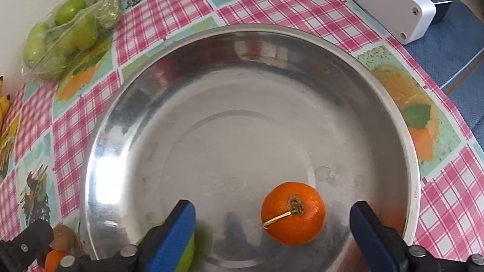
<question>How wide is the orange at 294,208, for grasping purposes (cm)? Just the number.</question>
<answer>3.6</answer>
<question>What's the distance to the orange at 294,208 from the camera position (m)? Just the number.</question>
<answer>0.120</answer>
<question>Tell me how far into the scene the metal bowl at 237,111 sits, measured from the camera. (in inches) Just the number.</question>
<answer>7.1</answer>
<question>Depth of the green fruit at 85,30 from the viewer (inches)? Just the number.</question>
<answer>8.3</answer>
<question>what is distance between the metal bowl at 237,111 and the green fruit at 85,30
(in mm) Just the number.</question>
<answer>247</answer>
